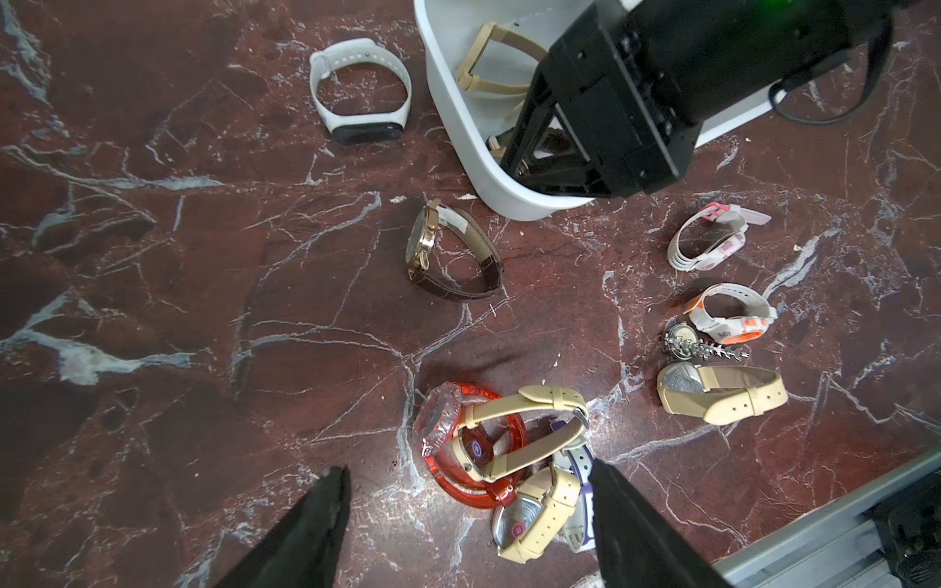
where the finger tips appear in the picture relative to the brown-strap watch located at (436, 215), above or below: below
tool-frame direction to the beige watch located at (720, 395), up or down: down
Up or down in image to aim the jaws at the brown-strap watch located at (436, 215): up
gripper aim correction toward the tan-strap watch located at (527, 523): 4 centimeters right, then 12 centimeters down
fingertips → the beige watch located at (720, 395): 19 centimeters
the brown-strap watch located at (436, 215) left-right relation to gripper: left
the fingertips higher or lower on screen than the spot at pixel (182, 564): higher
